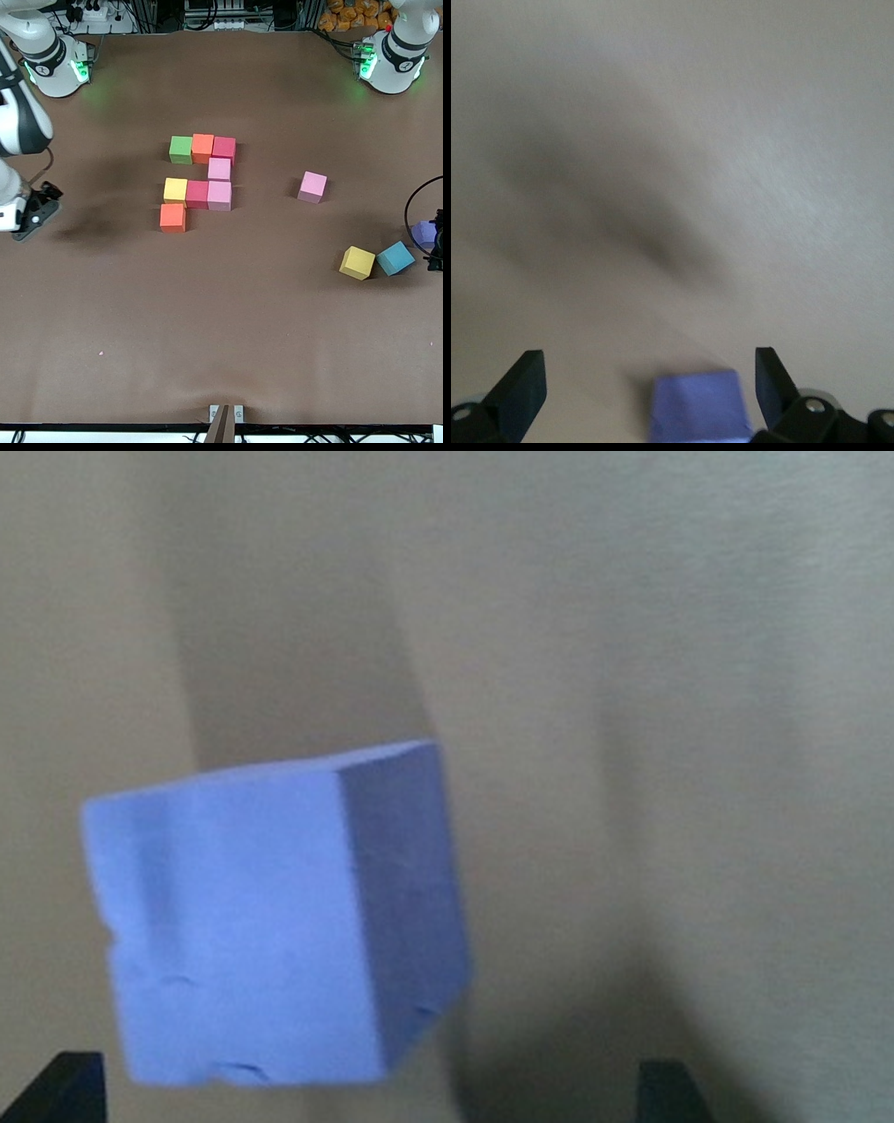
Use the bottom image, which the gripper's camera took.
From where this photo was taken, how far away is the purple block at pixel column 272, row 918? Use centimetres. It's 17.3 cm away.
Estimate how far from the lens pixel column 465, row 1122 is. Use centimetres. 23.0 cm from the camera.
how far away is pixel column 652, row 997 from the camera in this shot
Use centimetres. Roughly 21.2 cm from the viewpoint.
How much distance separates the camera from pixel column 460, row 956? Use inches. Looks like 8.6 in.
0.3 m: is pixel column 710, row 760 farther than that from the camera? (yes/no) No.
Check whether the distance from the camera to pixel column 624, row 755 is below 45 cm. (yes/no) Yes.
